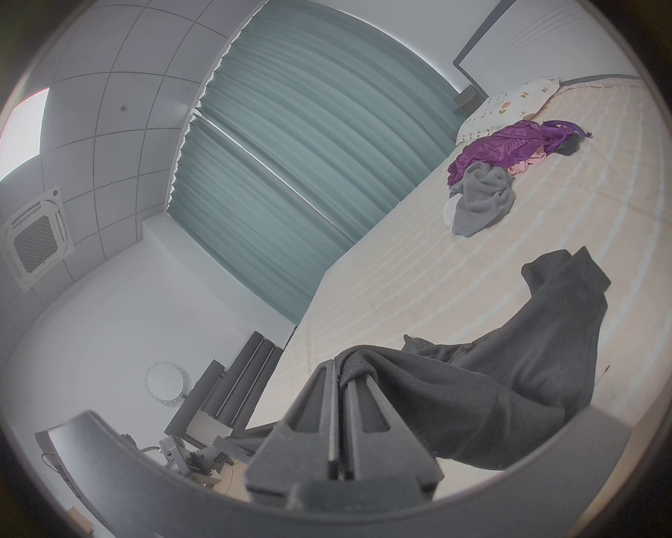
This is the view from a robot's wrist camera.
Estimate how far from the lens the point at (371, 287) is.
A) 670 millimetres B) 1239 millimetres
A

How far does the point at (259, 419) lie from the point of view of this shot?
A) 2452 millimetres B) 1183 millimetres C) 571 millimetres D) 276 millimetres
C

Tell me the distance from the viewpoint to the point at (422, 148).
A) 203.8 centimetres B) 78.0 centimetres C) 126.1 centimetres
C

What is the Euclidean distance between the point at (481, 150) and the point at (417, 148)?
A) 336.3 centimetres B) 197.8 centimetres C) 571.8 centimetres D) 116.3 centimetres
D

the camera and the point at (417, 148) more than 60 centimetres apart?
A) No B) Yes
B

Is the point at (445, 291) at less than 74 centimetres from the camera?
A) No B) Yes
B

